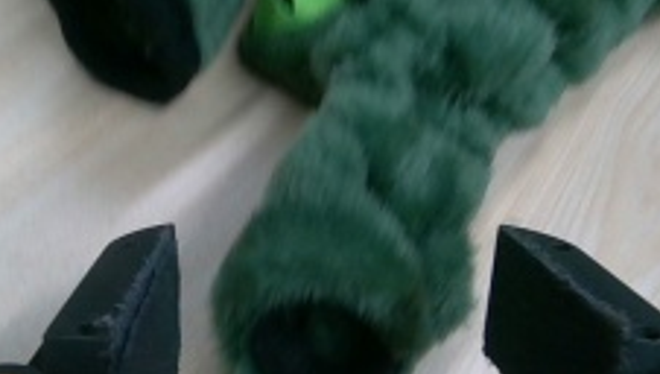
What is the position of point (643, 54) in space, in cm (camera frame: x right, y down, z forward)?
(10.3, -4.3, 22.1)

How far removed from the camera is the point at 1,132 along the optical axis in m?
0.141

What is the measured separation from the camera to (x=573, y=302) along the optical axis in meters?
0.080

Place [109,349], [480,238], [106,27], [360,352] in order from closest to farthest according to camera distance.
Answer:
1. [109,349]
2. [360,352]
3. [106,27]
4. [480,238]

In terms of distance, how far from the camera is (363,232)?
0.405 ft

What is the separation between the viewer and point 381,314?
0.385 feet

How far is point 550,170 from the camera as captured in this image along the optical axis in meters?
0.183

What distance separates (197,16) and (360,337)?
0.078 m

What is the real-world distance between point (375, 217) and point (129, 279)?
0.059 metres

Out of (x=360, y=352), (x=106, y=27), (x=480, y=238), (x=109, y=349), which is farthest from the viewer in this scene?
(x=480, y=238)

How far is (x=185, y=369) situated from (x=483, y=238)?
0.082 m

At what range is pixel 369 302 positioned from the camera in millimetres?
117

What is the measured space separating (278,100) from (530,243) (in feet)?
0.300

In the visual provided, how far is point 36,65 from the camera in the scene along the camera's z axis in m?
0.153

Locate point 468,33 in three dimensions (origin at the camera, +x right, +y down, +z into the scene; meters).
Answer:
(0.032, -0.035, 0.152)

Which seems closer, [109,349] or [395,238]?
[109,349]

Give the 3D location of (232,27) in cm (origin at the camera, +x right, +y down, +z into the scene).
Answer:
(-2.7, -4.3, 17.4)

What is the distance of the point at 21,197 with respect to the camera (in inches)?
5.31

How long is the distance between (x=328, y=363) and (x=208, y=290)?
0.034 meters

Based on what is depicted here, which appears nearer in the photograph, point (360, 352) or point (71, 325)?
point (71, 325)

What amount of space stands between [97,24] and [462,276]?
3.89 inches

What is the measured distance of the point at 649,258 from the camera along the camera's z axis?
0.582 ft

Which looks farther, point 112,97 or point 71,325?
point 112,97
